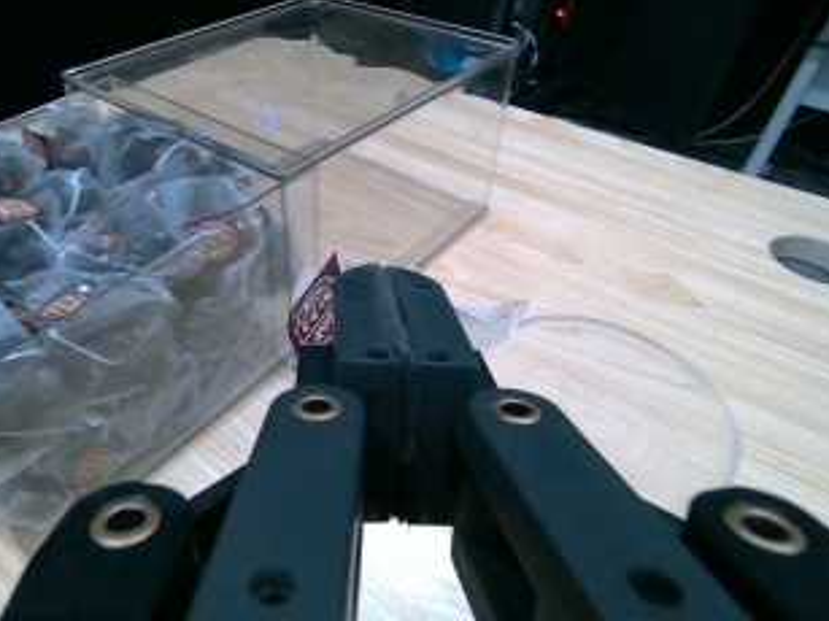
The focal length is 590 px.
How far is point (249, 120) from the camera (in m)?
0.40
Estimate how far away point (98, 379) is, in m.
0.20
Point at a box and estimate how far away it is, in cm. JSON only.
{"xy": [349, 93], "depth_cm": 42.0}
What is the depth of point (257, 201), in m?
0.22
